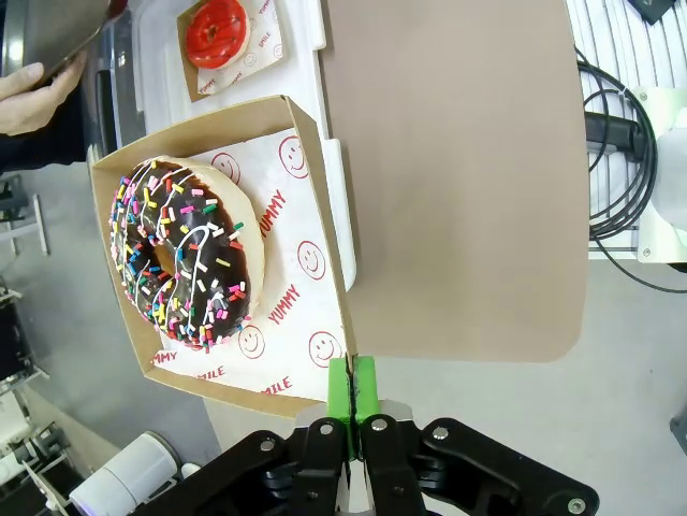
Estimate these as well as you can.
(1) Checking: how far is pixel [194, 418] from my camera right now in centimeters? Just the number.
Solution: 222.9
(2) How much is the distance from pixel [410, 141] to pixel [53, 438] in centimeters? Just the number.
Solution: 620.9
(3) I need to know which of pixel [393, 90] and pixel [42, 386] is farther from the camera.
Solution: pixel [42, 386]
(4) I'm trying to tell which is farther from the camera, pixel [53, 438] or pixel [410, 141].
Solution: pixel [53, 438]
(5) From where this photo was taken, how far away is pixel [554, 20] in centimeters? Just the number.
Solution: 28.6
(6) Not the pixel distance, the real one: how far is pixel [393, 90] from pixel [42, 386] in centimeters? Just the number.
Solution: 522.1
